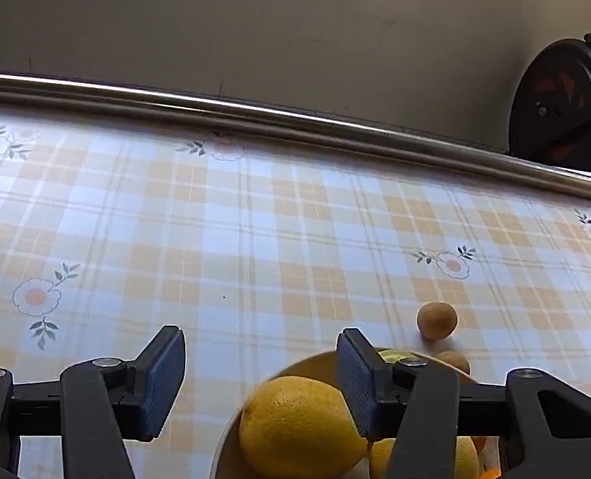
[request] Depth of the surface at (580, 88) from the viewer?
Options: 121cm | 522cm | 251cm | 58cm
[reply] 121cm
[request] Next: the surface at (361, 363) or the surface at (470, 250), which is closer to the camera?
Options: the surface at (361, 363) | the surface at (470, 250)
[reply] the surface at (361, 363)
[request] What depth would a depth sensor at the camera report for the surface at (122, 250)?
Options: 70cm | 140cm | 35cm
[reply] 35cm
